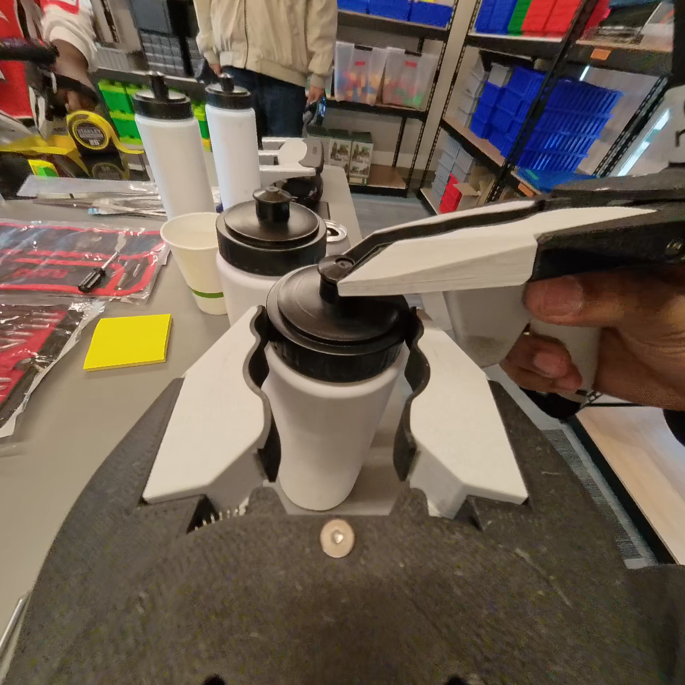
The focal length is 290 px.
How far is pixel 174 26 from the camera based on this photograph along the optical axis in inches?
75.54

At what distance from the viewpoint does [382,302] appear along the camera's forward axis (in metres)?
0.123

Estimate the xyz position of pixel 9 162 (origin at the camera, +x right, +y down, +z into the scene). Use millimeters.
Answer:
(-744, -402, 642)

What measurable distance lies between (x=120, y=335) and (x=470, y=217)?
0.390 metres

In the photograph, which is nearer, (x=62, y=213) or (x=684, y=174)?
(x=684, y=174)

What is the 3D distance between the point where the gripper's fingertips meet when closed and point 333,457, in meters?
0.084

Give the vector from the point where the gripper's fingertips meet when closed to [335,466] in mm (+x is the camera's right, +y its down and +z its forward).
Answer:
(-4, 92, 28)

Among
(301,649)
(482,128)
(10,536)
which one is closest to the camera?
(301,649)

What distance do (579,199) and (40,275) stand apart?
0.584 m

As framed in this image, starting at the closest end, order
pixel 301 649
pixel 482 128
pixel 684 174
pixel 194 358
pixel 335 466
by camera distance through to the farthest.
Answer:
pixel 301 649
pixel 684 174
pixel 335 466
pixel 194 358
pixel 482 128

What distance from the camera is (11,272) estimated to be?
1.290 feet

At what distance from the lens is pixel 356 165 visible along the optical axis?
264.9 cm

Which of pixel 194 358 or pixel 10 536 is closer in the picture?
pixel 10 536

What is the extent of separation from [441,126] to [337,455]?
3.129 metres

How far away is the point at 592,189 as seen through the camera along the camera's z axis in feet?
0.392

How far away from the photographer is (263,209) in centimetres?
16.2

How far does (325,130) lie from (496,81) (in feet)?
4.550

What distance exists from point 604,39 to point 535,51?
44.5 cm

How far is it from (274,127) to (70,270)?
1556 mm

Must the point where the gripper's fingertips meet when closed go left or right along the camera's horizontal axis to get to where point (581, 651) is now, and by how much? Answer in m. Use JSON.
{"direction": "right", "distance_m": 0.032}

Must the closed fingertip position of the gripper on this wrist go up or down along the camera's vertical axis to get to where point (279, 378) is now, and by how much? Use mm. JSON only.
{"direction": "down", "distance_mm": 30}

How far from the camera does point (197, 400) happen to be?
83mm

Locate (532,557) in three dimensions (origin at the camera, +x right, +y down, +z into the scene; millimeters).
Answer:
(34, 38, 51)

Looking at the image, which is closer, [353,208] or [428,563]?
[428,563]

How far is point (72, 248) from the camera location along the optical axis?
1.459 feet

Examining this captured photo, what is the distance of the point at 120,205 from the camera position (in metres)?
0.558

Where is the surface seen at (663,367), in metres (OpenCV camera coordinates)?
(0.138, 0.011, 0.124)
